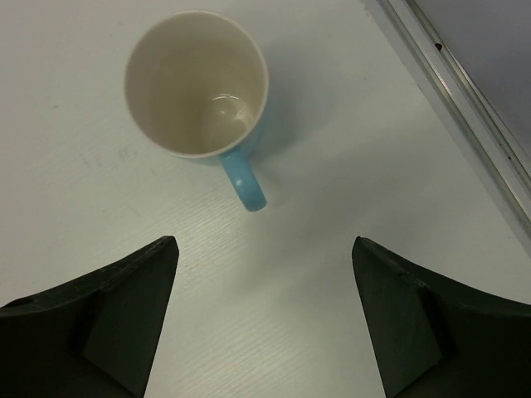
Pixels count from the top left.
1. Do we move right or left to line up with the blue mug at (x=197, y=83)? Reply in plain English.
I'd say left.
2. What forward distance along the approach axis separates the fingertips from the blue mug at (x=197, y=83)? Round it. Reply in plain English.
14cm along the approach axis.
